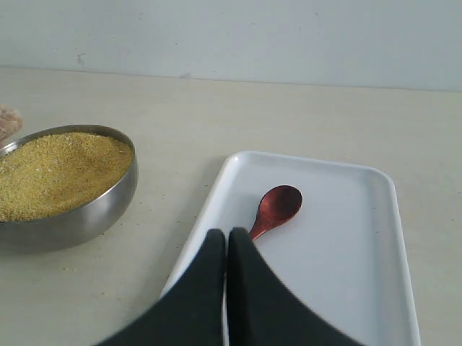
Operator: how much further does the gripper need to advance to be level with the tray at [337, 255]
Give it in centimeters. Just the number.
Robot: 18.0
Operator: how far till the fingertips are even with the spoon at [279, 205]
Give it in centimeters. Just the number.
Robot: 23.4
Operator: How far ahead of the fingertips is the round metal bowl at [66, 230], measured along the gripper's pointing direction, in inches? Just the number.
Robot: 6.1
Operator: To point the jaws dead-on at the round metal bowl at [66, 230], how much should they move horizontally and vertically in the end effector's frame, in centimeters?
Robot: left 13.2 and down 8.7
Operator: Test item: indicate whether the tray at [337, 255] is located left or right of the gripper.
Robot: right
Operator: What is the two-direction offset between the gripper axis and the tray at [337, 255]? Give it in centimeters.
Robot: right 10.3 and down 13.1
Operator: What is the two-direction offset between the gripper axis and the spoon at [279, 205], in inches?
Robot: right 2.2 and down 4.2
